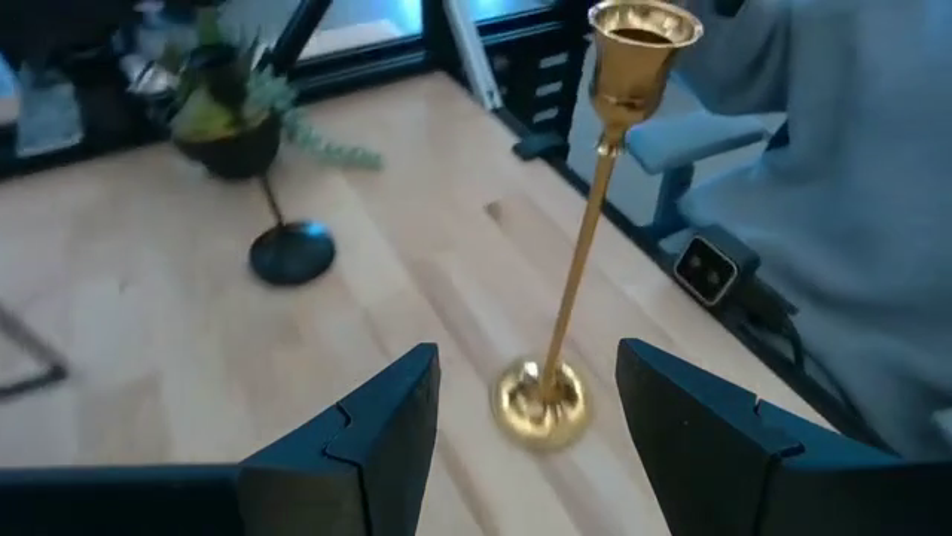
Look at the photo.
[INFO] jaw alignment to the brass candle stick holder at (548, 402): 3.3 centimetres to the right and 12.7 centimetres down
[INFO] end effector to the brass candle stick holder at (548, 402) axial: 16.5 centimetres
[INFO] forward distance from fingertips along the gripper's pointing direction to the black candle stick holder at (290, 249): 27.4 centimetres
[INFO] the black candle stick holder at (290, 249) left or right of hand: left
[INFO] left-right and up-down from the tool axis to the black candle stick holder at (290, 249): 16.4 centimetres to the left and 5.9 centimetres down
